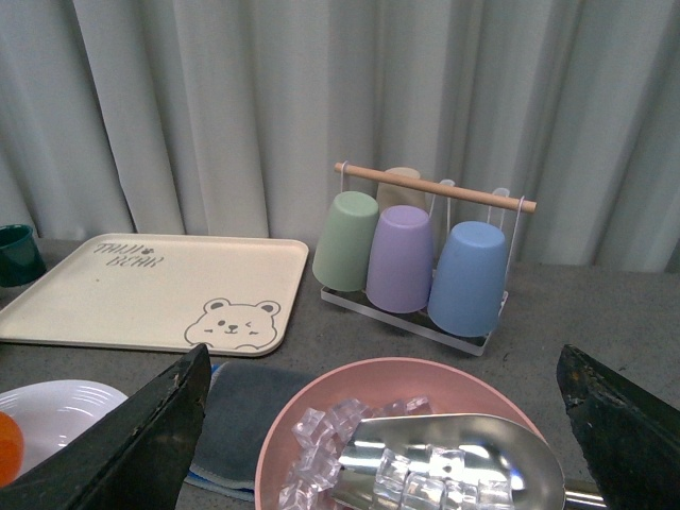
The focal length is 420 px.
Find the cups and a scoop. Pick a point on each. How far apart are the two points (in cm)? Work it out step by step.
Cups: at (403, 260), depth: about 45.6 cm
Scoop: at (499, 434), depth: about 28.8 cm
Gap in the image plane: about 12.6 cm
Depth gap = 45.6 - 28.8 = 16.8 cm
Straight-line distance = sqrt(gap in the image plane^2 + depth gap^2) = sqrt(12.6^2 + 16.8^2) = 21.0 cm
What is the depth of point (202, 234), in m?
0.750
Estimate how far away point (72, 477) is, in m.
0.061
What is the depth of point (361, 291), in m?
0.567
